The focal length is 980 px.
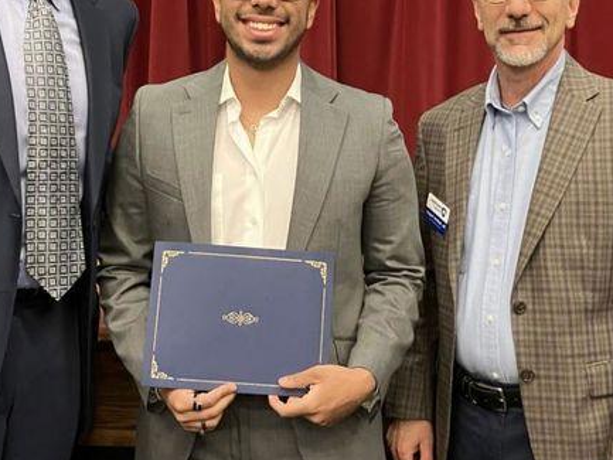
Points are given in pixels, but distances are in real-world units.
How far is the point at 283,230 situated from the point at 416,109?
2.35 metres

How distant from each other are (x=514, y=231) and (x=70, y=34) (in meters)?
0.71

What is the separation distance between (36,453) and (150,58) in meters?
2.33

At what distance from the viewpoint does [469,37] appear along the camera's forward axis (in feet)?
11.9

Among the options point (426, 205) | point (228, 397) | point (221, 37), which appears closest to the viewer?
point (228, 397)

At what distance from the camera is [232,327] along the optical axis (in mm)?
1335

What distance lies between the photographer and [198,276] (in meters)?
1.32

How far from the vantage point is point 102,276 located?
4.76ft

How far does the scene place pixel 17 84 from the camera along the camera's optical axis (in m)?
1.31

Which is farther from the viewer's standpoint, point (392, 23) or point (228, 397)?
point (392, 23)

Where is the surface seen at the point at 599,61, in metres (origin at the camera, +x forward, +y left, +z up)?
(3.59, -1.06, 0.61)

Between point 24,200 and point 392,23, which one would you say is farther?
point 392,23

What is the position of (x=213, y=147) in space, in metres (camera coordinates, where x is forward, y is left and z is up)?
(1.37, 0.13, 0.12)

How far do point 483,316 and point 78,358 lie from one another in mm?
605

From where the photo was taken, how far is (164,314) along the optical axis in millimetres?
1331

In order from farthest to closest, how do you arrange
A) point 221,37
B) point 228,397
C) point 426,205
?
point 221,37 > point 426,205 > point 228,397

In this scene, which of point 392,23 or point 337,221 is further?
point 392,23

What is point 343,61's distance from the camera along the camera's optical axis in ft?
12.0

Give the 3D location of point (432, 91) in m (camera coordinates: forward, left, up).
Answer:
(3.65, -0.47, 0.52)

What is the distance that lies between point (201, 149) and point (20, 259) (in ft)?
0.96

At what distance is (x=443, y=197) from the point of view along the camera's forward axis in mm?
1515

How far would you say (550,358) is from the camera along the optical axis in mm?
1410

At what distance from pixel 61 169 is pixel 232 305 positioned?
31 cm
